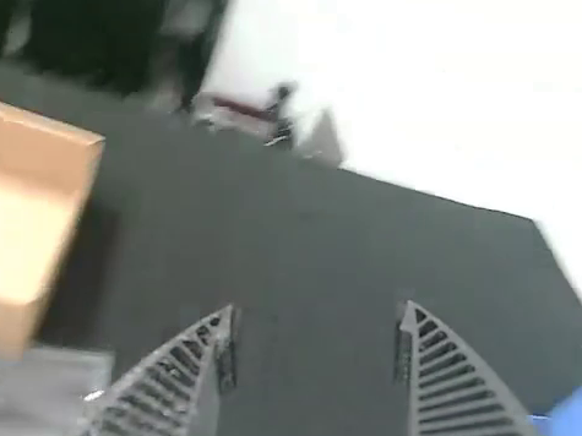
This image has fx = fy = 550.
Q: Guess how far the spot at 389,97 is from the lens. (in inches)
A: 45.7 inches
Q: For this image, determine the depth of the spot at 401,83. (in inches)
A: 44.5 inches
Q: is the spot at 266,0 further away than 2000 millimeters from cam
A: no
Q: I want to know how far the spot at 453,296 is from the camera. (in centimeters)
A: 50.1 centimeters
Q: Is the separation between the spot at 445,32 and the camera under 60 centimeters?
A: no
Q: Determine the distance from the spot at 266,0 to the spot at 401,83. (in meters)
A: 0.600 meters
